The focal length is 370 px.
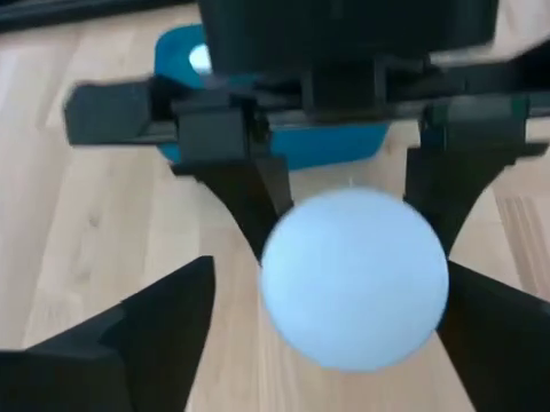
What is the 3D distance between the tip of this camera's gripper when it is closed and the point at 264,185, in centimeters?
3.4

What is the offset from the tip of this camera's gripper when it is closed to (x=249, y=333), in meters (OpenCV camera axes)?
(-0.032, 0.072, 0.158)

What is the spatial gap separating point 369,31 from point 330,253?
50mm

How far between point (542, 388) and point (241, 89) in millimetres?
111

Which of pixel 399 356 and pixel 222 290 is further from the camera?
pixel 222 290

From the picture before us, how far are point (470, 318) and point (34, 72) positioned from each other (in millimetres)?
498

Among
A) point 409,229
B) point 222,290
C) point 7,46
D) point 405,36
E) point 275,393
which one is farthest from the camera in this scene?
point 7,46

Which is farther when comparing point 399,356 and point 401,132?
point 401,132

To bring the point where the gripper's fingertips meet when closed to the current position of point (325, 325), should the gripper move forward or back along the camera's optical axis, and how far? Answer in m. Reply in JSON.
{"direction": "back", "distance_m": 0.024}

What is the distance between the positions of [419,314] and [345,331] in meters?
0.02

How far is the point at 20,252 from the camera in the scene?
12.96 inches

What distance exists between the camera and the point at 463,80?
11.5cm

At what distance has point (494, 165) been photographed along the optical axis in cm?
10.5

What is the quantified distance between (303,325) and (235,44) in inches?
2.48

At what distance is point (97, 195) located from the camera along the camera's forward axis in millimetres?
341

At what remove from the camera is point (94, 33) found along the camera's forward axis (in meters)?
0.44

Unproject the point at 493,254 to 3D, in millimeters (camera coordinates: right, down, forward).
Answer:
(158, 35, 260)

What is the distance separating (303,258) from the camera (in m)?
0.09

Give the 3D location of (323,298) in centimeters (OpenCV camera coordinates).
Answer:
(1.2, 2.2, 8.7)

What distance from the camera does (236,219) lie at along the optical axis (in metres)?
0.13

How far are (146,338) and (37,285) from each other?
30.4cm

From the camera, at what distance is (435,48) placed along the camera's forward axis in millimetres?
70

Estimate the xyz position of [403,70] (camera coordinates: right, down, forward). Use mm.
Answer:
(40, -42, 113)

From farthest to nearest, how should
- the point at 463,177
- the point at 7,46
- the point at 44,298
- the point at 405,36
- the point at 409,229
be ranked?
the point at 7,46 > the point at 44,298 > the point at 463,177 > the point at 409,229 > the point at 405,36

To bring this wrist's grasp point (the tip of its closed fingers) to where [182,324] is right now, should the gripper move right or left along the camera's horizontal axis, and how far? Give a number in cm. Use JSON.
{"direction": "left", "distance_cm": 3.4}

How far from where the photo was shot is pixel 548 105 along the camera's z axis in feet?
0.34

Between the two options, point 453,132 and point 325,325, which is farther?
point 453,132
